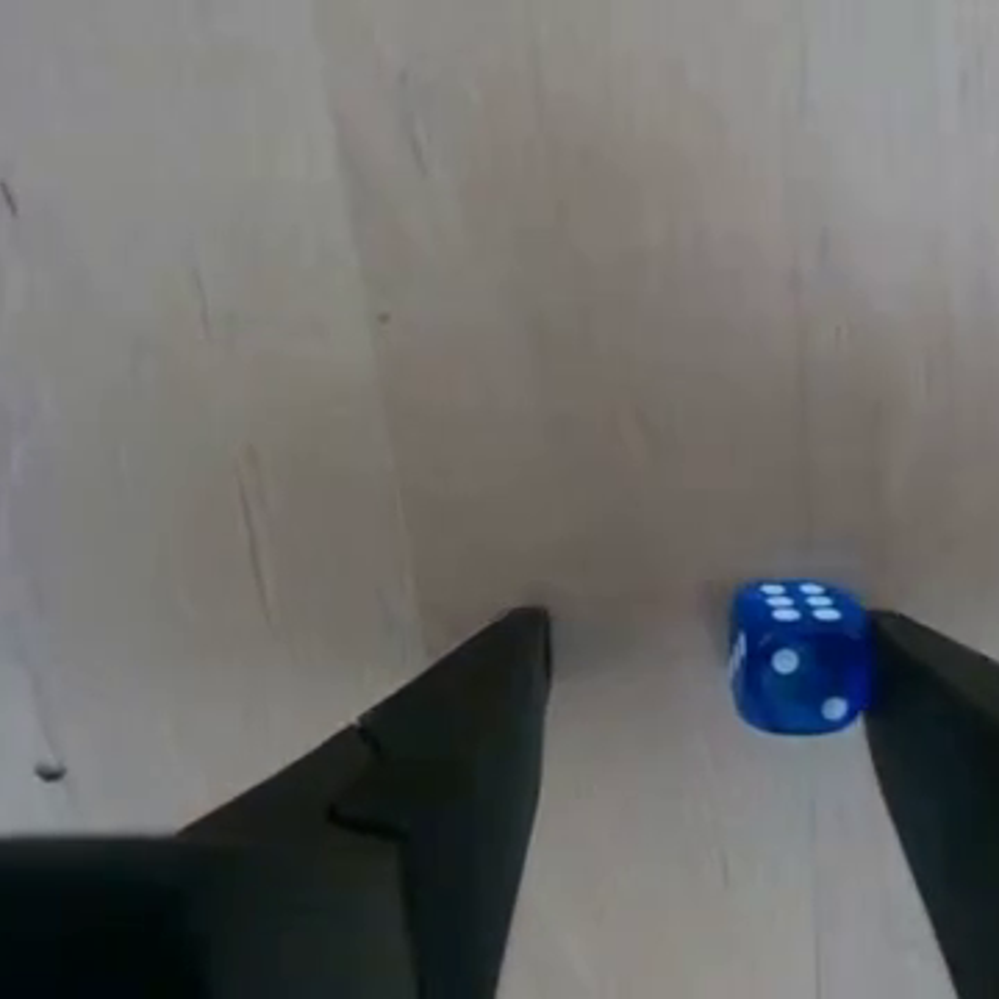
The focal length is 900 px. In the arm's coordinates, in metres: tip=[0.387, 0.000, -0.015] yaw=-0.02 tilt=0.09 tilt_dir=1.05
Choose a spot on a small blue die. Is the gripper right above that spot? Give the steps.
Small blue die: at (800, 659)
Spot straight below the gripper: (715, 648)
Offset right in the image: about 0.007 m
Offset up in the image: about 0.006 m
Image right, in the arm's axes = (cos(yaw), sin(yaw)) = (cos(-0.02), sin(-0.02)) = (1.000, -0.020)
Image up, in the arm's axes = (-sin(yaw), cos(yaw)) = (0.020, 1.000)
Move = offset right * image right + offset up * image up = 0.007 * (1.000, -0.020) + 0.006 * (0.020, 1.000) = (0.007, 0.006) m
New position = tip + move = (0.387, 0.000) + (0.007, 0.006) = (0.394, 0.006) m
Distance to move = sqrt(0.007^2 + 0.006^2) = 0.009 m
Lined up (within 0.02 m)? 0.009 < 0.02, so yes
